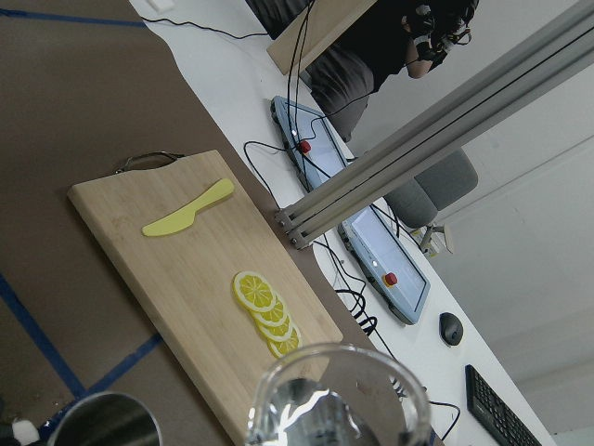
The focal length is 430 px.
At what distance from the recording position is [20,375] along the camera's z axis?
32.4 centimetres

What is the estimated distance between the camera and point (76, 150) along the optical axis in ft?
1.52

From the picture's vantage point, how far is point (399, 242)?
1.16 metres

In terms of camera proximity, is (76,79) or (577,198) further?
(577,198)

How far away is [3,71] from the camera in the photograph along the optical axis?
0.45 metres

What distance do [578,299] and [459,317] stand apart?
1524 mm

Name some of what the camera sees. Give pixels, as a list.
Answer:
- jigger [102,423]

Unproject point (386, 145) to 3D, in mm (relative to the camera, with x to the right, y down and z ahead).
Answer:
(114, -98, 555)

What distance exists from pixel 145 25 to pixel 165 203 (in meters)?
0.35

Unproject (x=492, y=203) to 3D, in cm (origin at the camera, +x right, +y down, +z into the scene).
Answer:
(108.1, -9.8, 238.8)

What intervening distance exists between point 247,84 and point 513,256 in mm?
2011

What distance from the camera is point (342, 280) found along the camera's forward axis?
35.92 inches

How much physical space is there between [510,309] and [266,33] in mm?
2147

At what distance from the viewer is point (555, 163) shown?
2193 mm

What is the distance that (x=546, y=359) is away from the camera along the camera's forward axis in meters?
2.35

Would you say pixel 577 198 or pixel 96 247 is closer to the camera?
pixel 96 247

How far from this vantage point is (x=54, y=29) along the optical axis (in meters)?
0.53
